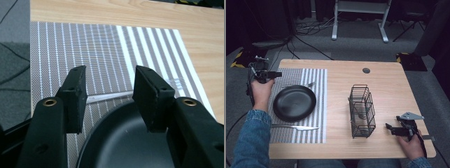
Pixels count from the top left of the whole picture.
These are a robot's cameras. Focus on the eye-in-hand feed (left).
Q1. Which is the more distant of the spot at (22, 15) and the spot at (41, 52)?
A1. That's the spot at (22, 15).

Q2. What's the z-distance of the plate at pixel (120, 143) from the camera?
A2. Around 8.1 in.

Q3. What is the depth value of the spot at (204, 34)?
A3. Roughly 15.1 in.

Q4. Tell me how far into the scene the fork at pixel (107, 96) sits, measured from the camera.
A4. 9.3 in or so.

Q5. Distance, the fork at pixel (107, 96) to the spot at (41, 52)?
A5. About 4.9 in.

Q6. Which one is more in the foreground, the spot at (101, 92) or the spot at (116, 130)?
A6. The spot at (116, 130) sits closer.

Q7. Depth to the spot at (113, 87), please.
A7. The spot at (113, 87) sits about 9.7 in away.

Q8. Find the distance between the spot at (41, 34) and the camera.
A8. The spot at (41, 34) sits about 9.5 in away.

